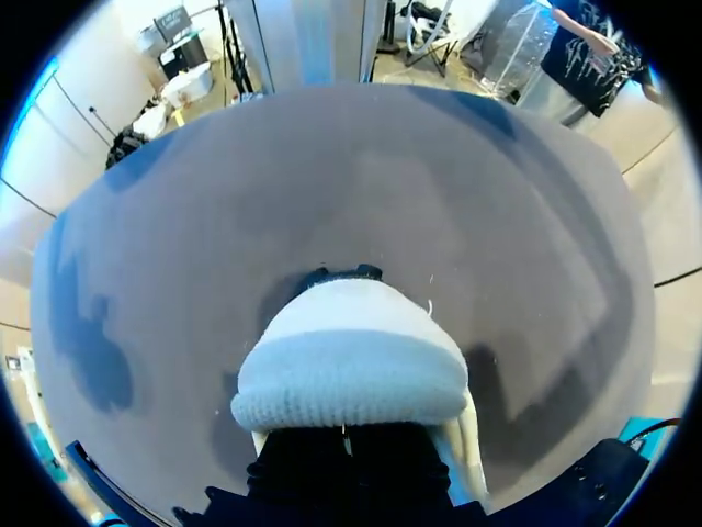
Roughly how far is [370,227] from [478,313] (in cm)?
10.0

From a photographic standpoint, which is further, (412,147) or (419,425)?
(412,147)

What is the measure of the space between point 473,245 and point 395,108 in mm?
157

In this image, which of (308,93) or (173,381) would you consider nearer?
(173,381)

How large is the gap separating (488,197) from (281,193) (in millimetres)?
174

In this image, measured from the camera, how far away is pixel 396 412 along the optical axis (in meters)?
0.060

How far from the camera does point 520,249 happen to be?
160mm

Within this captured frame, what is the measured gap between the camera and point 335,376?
0.200ft

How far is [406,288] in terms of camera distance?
15.0 cm

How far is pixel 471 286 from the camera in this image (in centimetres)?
15.1

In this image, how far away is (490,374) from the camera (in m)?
0.136

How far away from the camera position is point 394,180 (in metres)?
0.169

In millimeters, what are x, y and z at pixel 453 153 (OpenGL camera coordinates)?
(96, 107, -180)

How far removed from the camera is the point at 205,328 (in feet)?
0.455

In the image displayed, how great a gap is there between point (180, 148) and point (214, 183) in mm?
91

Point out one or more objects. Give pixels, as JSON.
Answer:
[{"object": "pale rounded shoe", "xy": [351, 362]}]

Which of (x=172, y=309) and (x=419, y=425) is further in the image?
(x=172, y=309)

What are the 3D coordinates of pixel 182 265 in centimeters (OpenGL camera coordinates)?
(-13.1, 0.3, -14.9)
